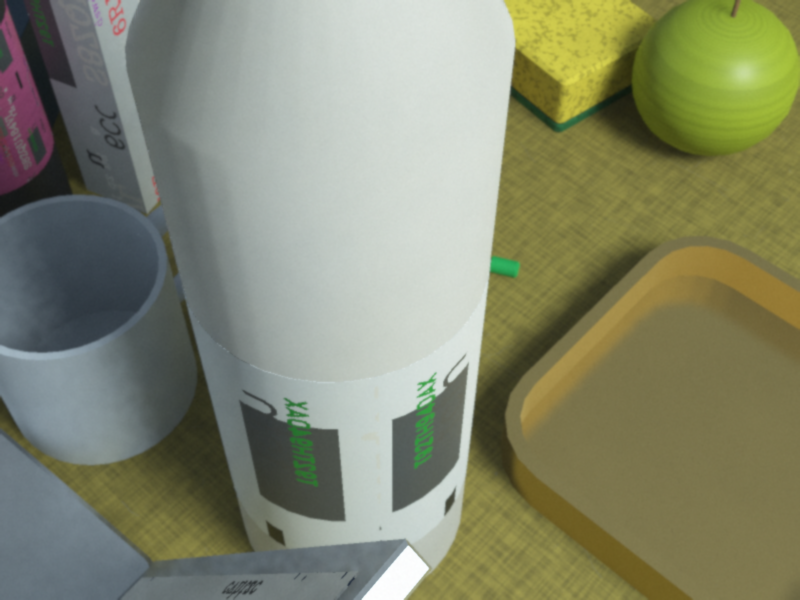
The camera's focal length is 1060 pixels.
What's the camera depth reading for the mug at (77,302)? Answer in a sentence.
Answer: In this image, the depth of the mug at (77,302) is roughly 0.466 m.
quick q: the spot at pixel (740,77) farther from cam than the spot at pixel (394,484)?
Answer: yes
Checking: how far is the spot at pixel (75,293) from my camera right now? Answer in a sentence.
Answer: The spot at pixel (75,293) lies at roughly 0.462 m from the camera.
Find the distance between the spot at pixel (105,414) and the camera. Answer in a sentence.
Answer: The spot at pixel (105,414) is at a depth of 0.407 m.
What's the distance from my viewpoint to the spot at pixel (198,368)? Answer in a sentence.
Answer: Along the camera's viewing axis, the spot at pixel (198,368) is 0.463 m out.
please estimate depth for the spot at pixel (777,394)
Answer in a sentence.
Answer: The estimated depth of the spot at pixel (777,394) from the camera is 0.453 m.
